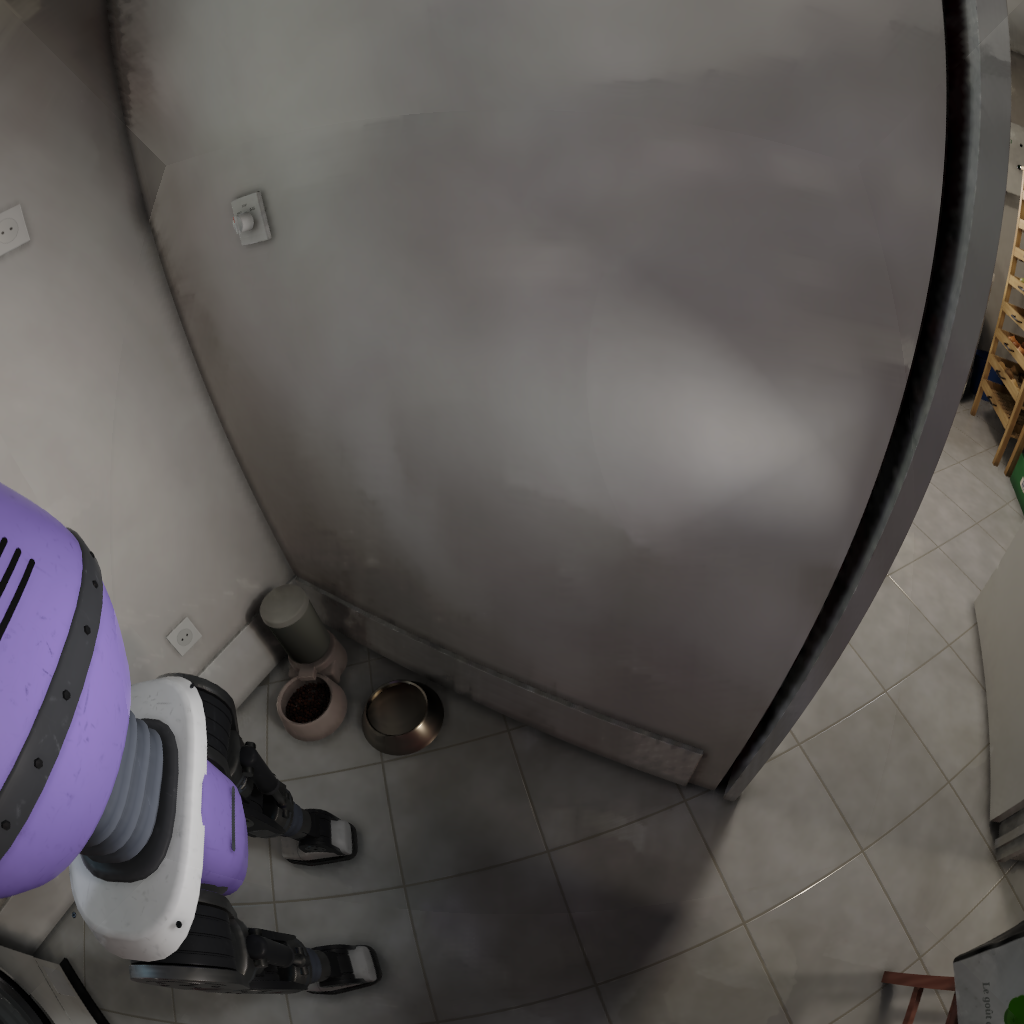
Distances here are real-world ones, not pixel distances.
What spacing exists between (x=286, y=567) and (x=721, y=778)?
1308 millimetres

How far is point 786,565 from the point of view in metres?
0.571

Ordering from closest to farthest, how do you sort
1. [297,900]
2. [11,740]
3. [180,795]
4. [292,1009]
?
[11,740]
[180,795]
[292,1009]
[297,900]

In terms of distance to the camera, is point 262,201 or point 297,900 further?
point 297,900

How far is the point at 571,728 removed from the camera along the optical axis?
1123 millimetres

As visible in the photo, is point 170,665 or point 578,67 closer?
point 578,67

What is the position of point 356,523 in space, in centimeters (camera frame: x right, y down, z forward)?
(-32.8, 2.4, 104.8)

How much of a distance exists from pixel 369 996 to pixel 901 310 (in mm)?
1431

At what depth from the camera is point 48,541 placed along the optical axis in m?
0.318

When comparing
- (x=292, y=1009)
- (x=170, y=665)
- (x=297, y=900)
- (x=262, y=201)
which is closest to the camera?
(x=262, y=201)

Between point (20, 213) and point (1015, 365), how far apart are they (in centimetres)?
395.8

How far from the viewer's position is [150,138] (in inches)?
24.62

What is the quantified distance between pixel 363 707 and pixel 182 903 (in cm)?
99.3

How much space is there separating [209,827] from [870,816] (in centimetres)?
134.9

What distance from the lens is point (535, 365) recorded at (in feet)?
1.924

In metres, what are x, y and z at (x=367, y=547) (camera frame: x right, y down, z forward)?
(-0.316, 0.078, 1.089)

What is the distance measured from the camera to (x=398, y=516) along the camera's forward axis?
943 mm

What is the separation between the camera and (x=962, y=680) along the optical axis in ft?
3.495

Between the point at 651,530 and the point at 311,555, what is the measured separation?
96.8cm

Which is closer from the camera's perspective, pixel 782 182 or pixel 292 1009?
pixel 782 182

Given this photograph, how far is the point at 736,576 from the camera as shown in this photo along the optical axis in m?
0.624

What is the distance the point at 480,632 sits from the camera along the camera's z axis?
1.066m

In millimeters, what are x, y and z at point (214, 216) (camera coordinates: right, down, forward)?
(-518, -514, 683)
